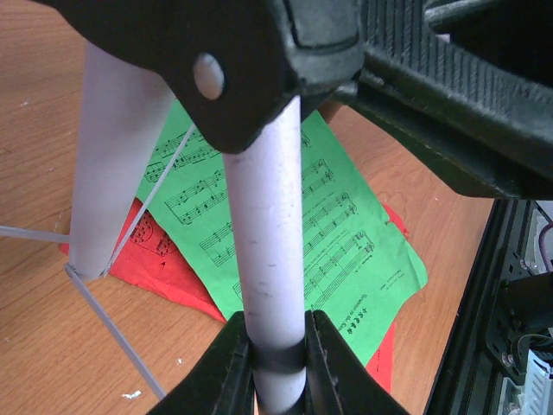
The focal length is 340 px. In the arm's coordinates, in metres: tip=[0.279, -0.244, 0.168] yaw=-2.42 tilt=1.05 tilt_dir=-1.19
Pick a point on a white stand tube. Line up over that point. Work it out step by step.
White stand tube: pixel (272, 259)
Going straight down, the gripper lands at: (156, 372)
Error right in the image: about -0.022 m (as if seen from straight overhead; perspective puts the point's pixel right of the landing spot)
Error up in the image: about 0.005 m
Image right, in the arm's axes = (cos(yaw), sin(yaw)) = (cos(-2.42), sin(-2.42)) = (-0.751, -0.661)
Image up, in the arm's axes = (-sin(yaw), cos(yaw)) = (0.661, -0.751)
Move = error right * image right + error up * image up = -0.022 * (-0.751, -0.661) + 0.005 * (0.661, -0.751) = (0.020, 0.011) m
New position = tip + move = (0.279, -0.244) + (0.020, 0.011) = (0.299, -0.233) m
Distance to move = sqrt(0.020^2 + 0.011^2) = 0.023 m
Lined up before moving (within 0.02 m)? 0.023 >= 0.02, so no
